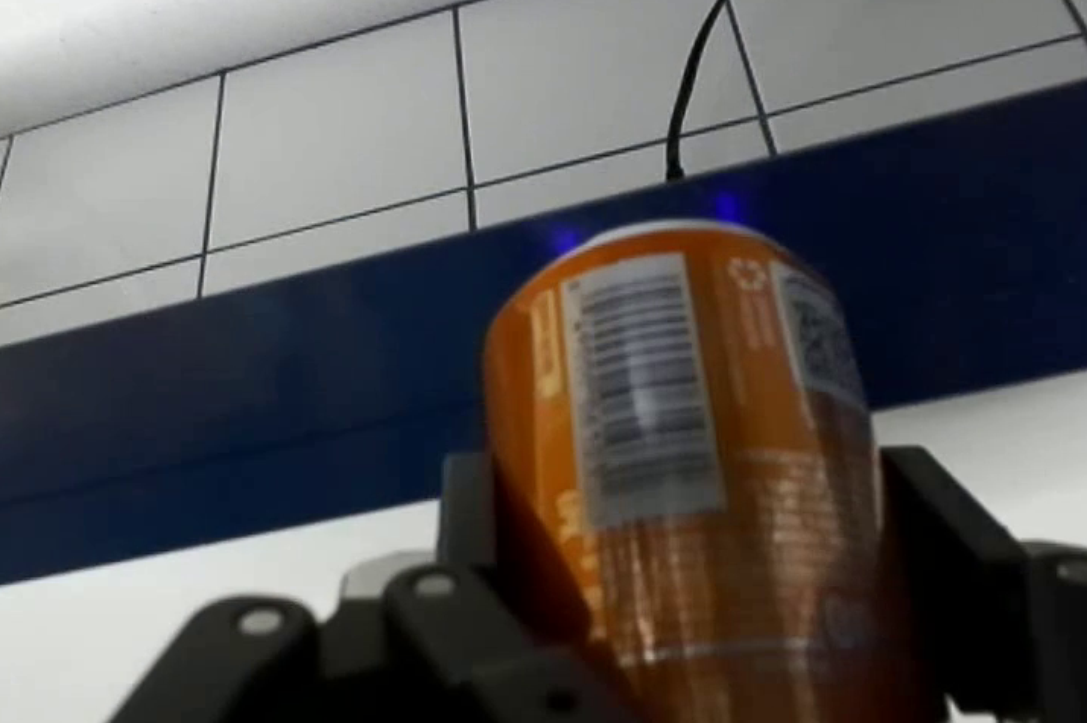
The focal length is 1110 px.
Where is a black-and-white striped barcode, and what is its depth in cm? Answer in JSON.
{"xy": [645, 436], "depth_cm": 13.9}
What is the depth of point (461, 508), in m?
0.147
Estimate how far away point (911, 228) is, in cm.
23.8
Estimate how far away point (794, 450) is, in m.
0.138
